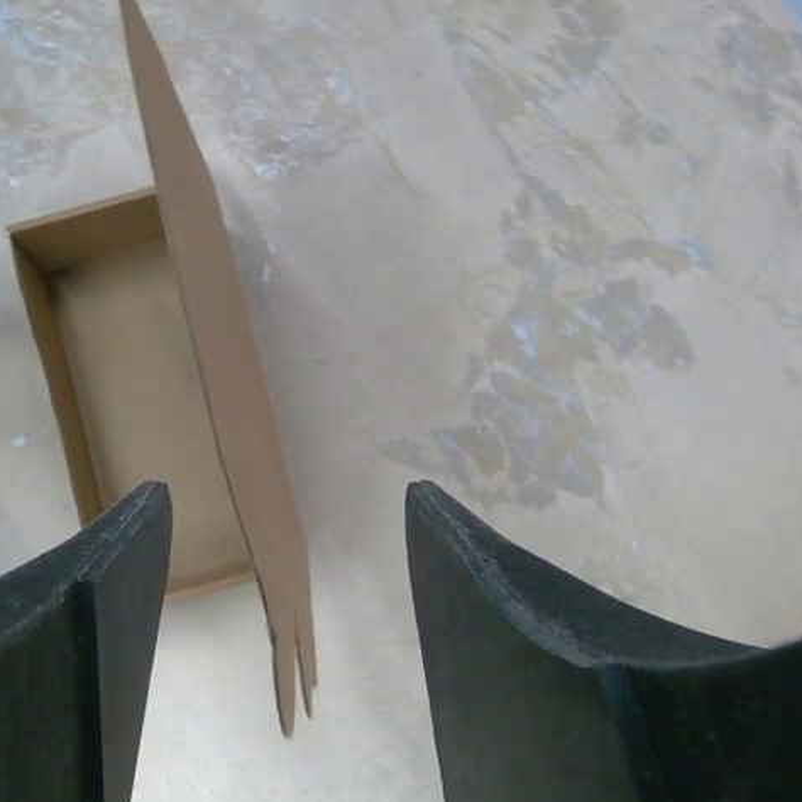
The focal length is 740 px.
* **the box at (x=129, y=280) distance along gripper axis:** 21.0 centimeters
